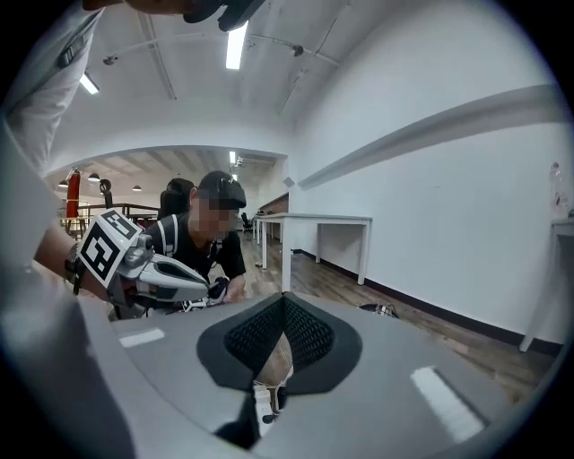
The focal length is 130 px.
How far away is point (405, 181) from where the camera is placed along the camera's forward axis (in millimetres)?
954

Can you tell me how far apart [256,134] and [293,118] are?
106.3cm

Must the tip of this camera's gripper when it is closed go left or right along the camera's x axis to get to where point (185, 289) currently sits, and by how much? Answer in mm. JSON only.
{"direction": "left", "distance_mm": 135}

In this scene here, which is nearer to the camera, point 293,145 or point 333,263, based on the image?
point 333,263

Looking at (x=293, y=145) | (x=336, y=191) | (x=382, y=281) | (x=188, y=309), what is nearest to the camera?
(x=188, y=309)

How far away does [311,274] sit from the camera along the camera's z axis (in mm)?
1755

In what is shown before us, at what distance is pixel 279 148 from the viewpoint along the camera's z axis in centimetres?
275.0

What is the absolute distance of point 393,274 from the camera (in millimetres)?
1069

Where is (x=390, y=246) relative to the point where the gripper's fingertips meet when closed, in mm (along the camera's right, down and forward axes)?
(1015, 140, 1015)

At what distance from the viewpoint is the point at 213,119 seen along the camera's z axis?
2.194m

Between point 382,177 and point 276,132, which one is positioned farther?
point 276,132

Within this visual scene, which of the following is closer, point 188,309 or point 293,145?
point 188,309

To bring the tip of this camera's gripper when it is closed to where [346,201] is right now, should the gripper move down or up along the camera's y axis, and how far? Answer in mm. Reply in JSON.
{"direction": "up", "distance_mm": 389}

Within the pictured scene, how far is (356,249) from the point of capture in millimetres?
1544

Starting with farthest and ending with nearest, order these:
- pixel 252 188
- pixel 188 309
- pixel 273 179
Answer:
pixel 252 188, pixel 273 179, pixel 188 309

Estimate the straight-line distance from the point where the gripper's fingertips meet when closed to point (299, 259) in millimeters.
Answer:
2458

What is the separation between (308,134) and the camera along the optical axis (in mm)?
2287

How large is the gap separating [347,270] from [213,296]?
1.640 meters

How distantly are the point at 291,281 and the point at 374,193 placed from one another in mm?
1384

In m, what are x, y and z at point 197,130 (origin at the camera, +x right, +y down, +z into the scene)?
(-1.824, -1.960, 2.112)

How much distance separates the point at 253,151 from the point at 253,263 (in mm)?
2283

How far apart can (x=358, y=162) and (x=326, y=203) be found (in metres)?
0.829

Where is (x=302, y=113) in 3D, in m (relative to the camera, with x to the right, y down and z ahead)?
(0.342, -2.482, 2.448)

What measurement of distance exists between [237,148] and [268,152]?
676 mm

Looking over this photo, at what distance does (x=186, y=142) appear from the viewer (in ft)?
6.780

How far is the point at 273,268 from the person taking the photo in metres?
1.990

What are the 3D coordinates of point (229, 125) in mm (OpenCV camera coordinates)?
(-1219, -2132, 2320)
